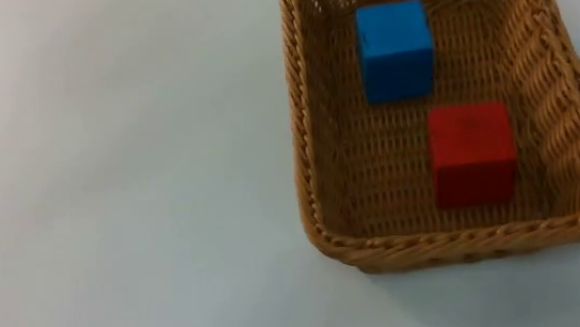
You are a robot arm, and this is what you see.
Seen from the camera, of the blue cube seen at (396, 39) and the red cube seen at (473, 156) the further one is the blue cube.
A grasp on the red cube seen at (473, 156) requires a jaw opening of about 2.0 in.
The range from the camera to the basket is 17.9 in.
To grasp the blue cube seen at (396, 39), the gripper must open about 2.0 in.
